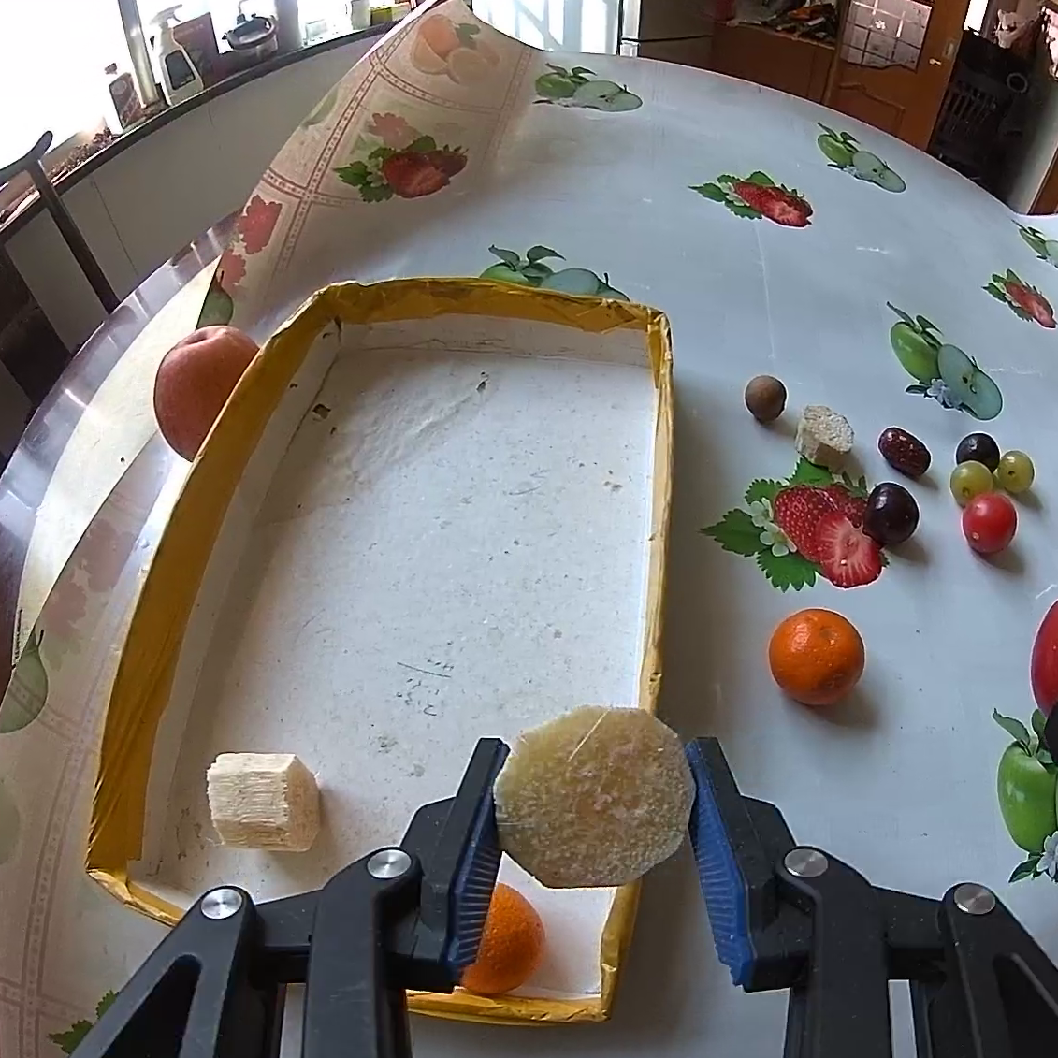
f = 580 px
Prompt: Tell me the width of the pale cut chunk at pixel x=595, y=792 in the real world.
Response: 36 mm.

Prompt: The yellow-rimmed white tray at pixel x=413, y=552 or the tangerine at pixel x=813, y=648, which one's closer?
Response: The tangerine.

